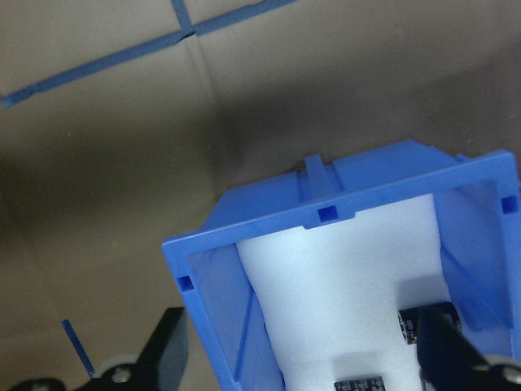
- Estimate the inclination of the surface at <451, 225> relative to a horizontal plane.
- About 89 degrees
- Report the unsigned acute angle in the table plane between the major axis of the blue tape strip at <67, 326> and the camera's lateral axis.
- About 71 degrees
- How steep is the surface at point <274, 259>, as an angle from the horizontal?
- About 5 degrees
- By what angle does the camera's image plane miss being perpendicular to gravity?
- About 17 degrees
